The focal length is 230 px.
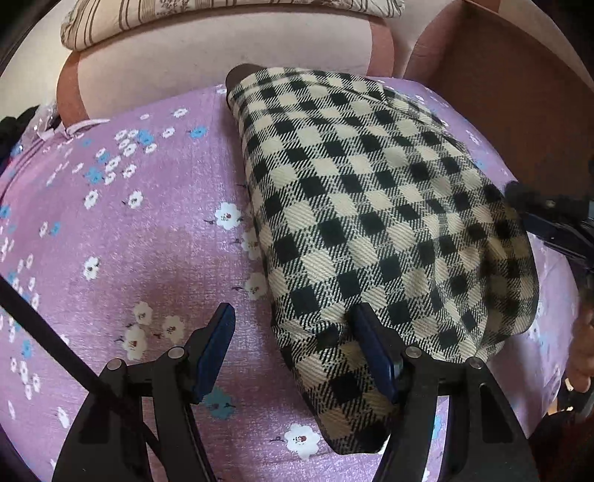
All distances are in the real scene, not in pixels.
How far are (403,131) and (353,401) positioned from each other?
0.592ft

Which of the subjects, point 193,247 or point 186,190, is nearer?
point 193,247

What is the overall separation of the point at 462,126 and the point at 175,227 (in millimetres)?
544

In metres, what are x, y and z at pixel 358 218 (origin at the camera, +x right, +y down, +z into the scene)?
(0.034, -0.015, 0.119)

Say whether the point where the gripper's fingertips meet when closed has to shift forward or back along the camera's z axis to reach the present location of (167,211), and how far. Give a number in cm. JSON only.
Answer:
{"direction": "forward", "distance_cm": 4.4}

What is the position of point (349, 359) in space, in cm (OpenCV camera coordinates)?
(2.6, 5.2, 9.6)

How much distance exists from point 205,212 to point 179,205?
2.7cm

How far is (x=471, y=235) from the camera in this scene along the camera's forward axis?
123mm

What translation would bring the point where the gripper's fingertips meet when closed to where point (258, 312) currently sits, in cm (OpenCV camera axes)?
(-2.4, 0.9, 1.7)

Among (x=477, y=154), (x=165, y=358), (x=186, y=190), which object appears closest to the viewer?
(x=165, y=358)

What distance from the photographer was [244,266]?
0.161 m

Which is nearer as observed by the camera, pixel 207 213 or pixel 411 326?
pixel 411 326

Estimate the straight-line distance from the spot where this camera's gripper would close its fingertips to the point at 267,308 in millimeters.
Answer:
27

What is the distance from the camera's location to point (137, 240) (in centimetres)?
16.1

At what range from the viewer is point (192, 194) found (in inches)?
7.27

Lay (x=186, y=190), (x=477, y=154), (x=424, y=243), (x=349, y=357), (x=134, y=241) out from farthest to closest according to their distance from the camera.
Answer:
(x=477, y=154)
(x=186, y=190)
(x=134, y=241)
(x=424, y=243)
(x=349, y=357)

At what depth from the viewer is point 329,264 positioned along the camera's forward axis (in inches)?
4.40

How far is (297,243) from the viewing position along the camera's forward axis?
115mm

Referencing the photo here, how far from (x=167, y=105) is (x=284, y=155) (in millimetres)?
299

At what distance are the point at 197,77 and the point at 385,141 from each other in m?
0.365

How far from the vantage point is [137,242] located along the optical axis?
0.160 metres

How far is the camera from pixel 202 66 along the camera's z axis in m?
0.284

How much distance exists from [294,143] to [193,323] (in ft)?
0.446

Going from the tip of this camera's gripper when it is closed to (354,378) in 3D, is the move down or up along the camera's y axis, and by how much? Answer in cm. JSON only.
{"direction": "down", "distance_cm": 2.5}

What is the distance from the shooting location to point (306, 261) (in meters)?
0.113

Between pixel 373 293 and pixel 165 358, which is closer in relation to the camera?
pixel 165 358

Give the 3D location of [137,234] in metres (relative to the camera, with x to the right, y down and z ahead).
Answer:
(-0.135, -0.011, 0.163)
